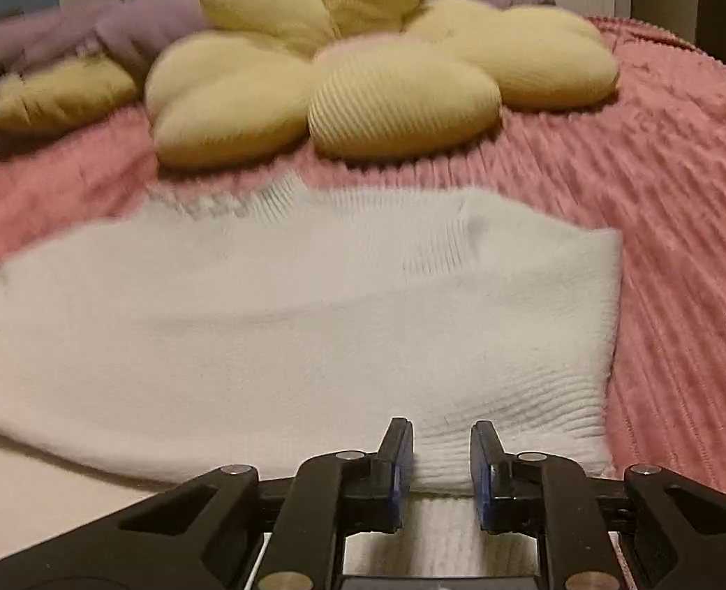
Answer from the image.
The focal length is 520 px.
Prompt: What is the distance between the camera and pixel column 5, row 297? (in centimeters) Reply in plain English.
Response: The distance between the lens and pixel column 5, row 297 is 29.9 centimeters.

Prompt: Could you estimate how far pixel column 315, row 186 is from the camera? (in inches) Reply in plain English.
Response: Pixel column 315, row 186 appears at a camera distance of 13.9 inches.

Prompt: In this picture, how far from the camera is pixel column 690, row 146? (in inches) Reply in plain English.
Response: Seen from the camera, pixel column 690, row 146 lies at a depth of 12.5 inches.

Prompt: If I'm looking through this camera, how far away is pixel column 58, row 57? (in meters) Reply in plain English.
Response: Pixel column 58, row 57 appears at a camera distance of 0.807 meters.

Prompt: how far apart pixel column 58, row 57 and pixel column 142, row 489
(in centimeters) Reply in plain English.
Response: In the real scene, pixel column 58, row 57 and pixel column 142, row 489 are separated by 97.5 centimeters, point to point.

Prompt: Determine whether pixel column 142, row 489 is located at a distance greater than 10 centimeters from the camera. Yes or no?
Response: yes

